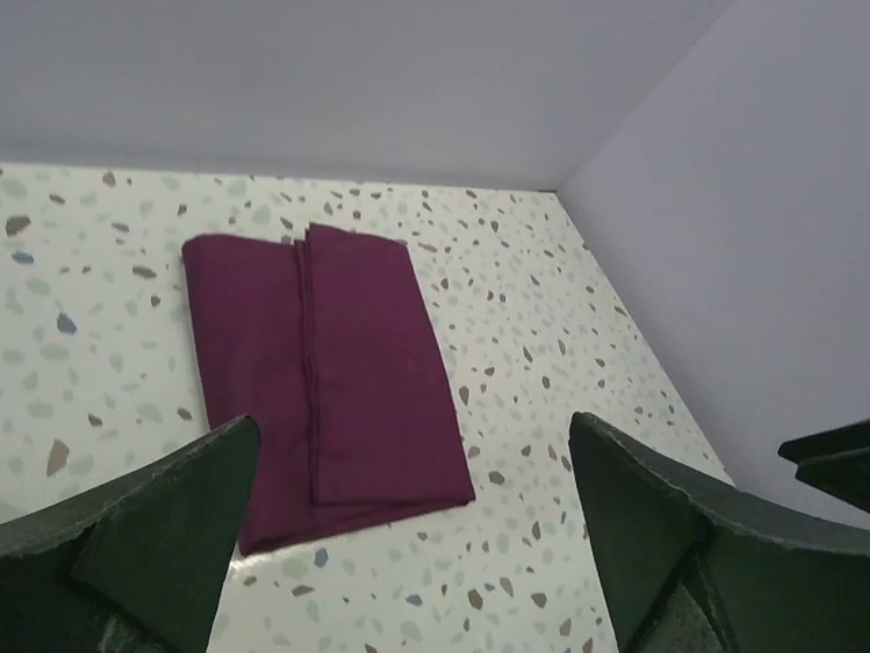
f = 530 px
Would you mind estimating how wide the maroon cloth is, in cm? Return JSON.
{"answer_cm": 25.1}
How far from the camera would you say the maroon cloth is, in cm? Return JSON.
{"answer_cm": 52.5}
